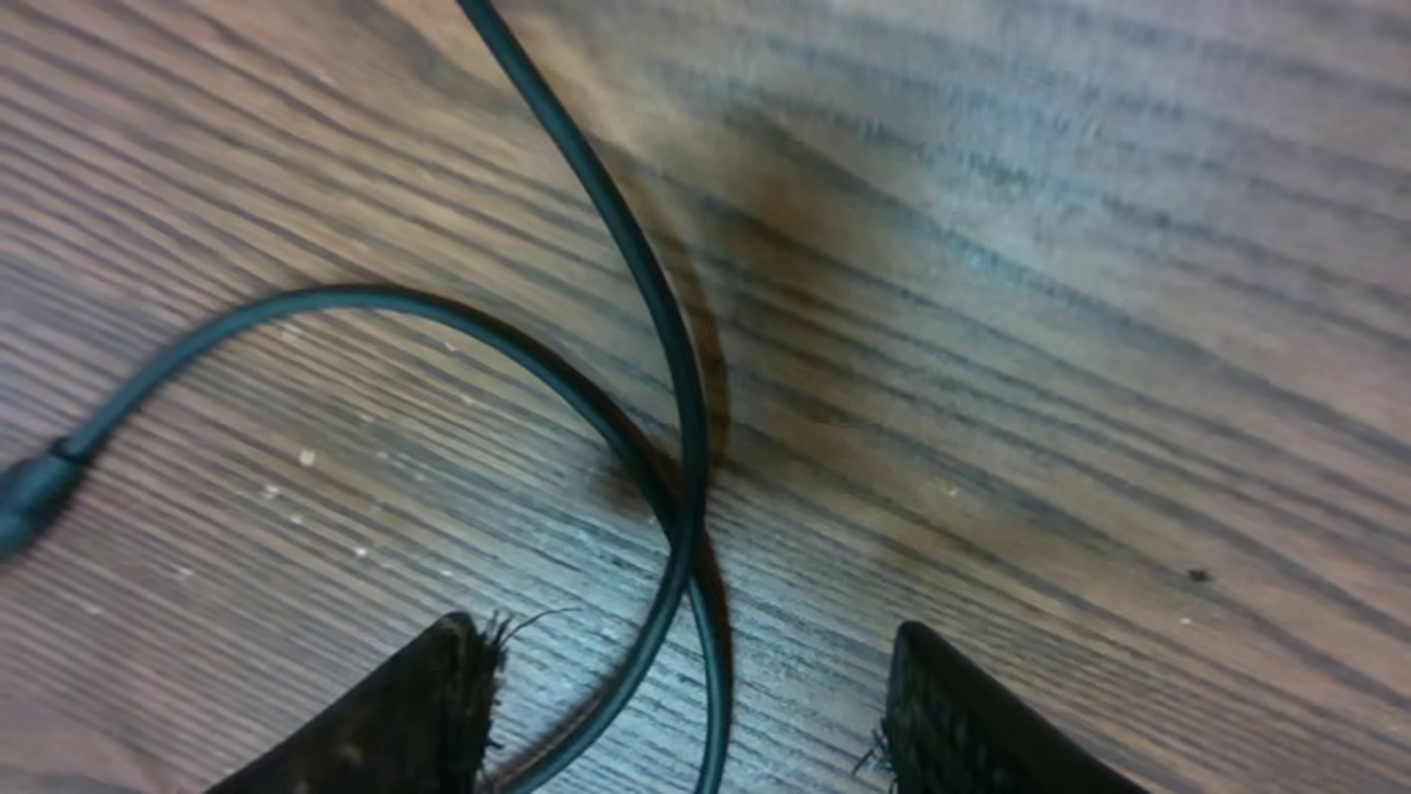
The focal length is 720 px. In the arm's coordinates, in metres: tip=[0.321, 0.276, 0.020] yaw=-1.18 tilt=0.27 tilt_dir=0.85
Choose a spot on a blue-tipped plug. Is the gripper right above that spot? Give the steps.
Blue-tipped plug: pixel (40, 481)
Where the gripper would land: (719, 570)
Gap right in the picture: about -0.130 m
Gap up in the picture: about 0.010 m
Picture right, in the arm's axes = (cos(yaw), sin(yaw)) = (cos(-1.18), sin(-1.18)) = (0.381, -0.925)
Picture up, in the arm's axes = (-sin(yaw), cos(yaw)) = (0.925, 0.381)
Move = gap right * picture right + gap up * picture up = -0.130 * (0.381, -0.925) + 0.010 * (0.925, 0.381) = (-0.040, 0.124) m
Target = tip + move = (0.321, 0.276) + (-0.040, 0.124) = (0.281, 0.400) m
Length of the move = sqrt((-0.040)^2 + 0.124^2) = 0.130 m
Lined up (within 0.02 m)? 0.130 >= 0.02, so no
